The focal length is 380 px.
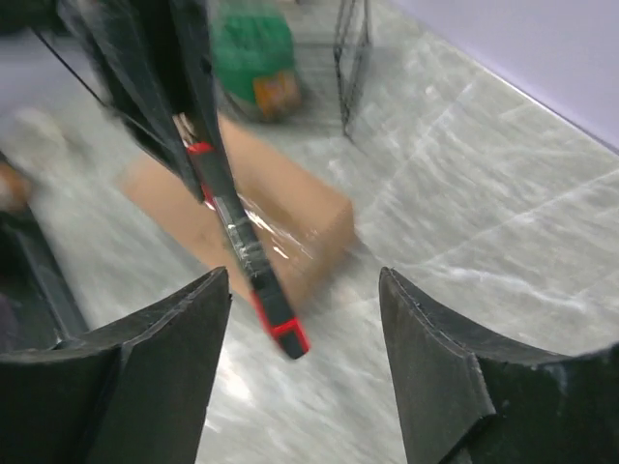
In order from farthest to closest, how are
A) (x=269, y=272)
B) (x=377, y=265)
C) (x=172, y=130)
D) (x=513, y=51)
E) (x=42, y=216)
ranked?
(x=42, y=216) → (x=513, y=51) → (x=377, y=265) → (x=172, y=130) → (x=269, y=272)

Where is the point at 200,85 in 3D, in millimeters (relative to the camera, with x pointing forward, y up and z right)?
(242, 92, -74)

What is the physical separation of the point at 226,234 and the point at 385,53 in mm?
553

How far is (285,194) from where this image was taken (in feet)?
1.50

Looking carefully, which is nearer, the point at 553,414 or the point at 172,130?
the point at 553,414

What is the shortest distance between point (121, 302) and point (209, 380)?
505 mm

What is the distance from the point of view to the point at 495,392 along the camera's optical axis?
0.06 metres

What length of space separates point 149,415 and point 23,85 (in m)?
0.86

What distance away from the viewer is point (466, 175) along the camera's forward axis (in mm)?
536

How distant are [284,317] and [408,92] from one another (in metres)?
0.52

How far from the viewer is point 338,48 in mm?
667

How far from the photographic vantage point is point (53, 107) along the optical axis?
75.9 centimetres

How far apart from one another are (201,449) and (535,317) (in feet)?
1.42

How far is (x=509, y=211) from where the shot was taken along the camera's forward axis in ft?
1.66

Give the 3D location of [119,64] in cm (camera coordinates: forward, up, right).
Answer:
(22.1, 9.7, -11.6)

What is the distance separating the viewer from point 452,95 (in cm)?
59.4

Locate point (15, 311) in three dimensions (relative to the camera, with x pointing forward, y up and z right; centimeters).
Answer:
(57.9, -12.6, -46.3)

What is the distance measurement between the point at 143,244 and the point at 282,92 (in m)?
0.32

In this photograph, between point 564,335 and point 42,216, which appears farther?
point 42,216

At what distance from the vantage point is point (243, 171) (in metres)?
0.48

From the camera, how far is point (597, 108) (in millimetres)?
513

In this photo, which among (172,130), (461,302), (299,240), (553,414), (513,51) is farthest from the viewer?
(513,51)

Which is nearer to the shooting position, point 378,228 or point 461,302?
point 461,302
